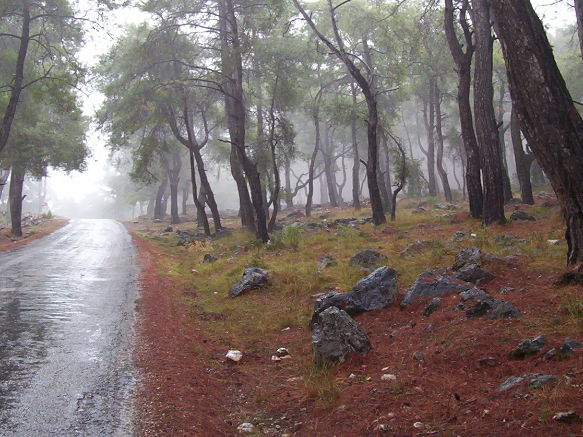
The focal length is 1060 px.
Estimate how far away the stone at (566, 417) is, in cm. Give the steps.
Endpoints: (552, 419), (579, 415)
Actual span: about 14.6 cm
Apparent span = sqrt((579 - 552)^2 + (419 - 415)^2) = 27 px
Distance = focal length * actual span / apparent span = 1060 * 14.6 / 27 = 573.2 cm
